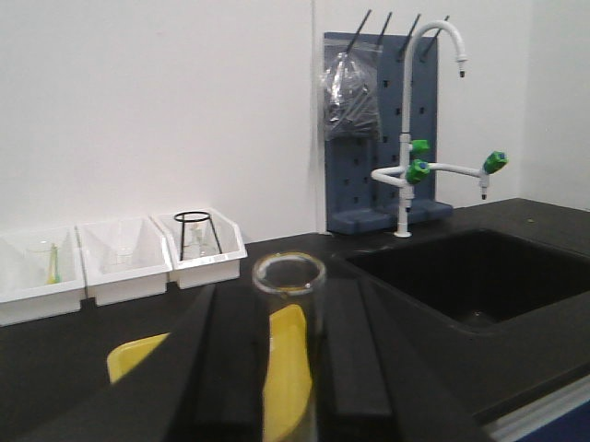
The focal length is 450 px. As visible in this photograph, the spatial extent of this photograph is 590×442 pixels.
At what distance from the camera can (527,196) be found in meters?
1.64

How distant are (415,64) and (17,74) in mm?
999

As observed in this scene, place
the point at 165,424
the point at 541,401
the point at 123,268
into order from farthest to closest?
the point at 123,268, the point at 541,401, the point at 165,424

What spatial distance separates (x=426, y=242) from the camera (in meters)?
1.20

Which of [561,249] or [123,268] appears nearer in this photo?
[123,268]

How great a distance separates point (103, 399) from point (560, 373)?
2.352 ft

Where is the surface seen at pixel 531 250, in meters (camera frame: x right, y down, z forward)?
(0.629, 0.124, 1.170)

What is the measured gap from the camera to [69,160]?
97.2cm

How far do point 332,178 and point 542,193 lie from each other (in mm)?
832

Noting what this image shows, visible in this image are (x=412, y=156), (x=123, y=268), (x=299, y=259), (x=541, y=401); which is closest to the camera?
(x=299, y=259)

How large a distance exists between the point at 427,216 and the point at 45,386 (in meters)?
1.04

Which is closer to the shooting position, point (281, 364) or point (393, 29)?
point (281, 364)

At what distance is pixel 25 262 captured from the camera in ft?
3.13

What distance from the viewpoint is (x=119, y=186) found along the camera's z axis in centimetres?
103.0

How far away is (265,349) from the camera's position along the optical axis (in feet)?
0.33

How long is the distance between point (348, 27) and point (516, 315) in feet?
2.91

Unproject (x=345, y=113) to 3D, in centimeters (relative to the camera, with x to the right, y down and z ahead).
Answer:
(15.6, -22.7, 116.6)

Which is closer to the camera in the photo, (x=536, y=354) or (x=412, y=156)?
(x=536, y=354)

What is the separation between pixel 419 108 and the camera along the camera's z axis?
1350 millimetres

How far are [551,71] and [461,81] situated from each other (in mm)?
333

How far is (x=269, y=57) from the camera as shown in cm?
113.6

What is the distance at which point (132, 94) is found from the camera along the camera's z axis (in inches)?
39.57

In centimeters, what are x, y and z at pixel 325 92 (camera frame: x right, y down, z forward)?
(10.7, -28.3, 117.2)
